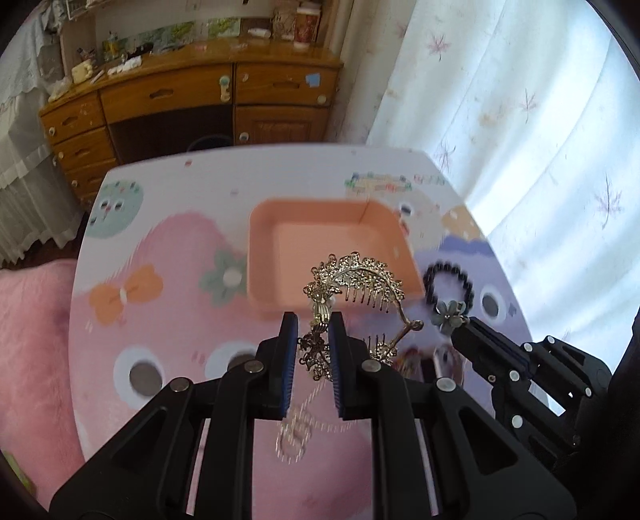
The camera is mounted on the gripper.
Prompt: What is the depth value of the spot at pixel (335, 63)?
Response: Around 60.9 centimetres.

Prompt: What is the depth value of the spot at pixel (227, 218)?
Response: Around 30.3 centimetres.

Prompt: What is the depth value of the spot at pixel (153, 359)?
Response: Around 19.7 centimetres.

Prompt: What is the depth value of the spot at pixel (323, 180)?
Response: Around 37.3 centimetres.

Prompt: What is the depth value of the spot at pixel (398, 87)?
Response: Around 42.2 centimetres.

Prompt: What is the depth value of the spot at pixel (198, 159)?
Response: Around 35.1 centimetres.

